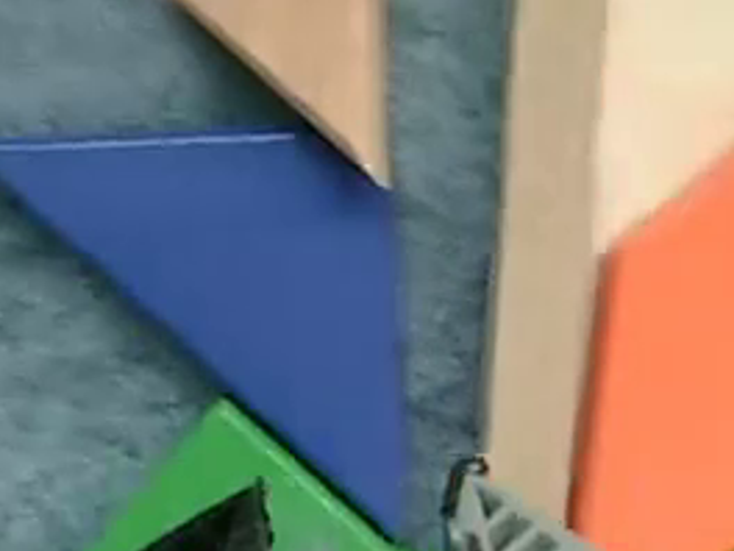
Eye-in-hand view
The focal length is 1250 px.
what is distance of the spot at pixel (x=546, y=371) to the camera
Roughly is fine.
142 millimetres.

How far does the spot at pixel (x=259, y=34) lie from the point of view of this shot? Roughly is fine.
135 millimetres.

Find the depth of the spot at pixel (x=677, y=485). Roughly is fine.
141 millimetres.

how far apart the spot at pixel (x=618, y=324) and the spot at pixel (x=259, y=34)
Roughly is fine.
50 millimetres.

